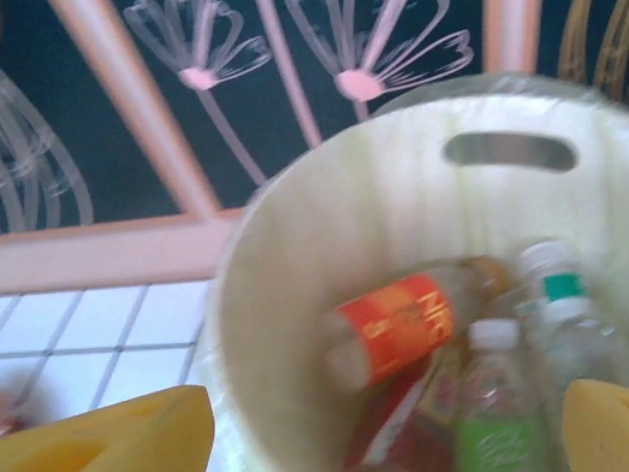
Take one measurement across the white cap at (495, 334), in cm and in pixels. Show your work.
Physical size ~ 3.4 cm
Edges: (469, 334), (518, 334)
Size in the image = 518 - 469 = 49 px
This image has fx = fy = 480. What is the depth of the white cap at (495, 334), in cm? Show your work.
Depth = focal length * physical size / size in the image = 480 * 3.4 / 49 = 33.3 cm
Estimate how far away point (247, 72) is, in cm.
43.3
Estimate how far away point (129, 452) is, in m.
0.065
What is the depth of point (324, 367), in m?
0.325
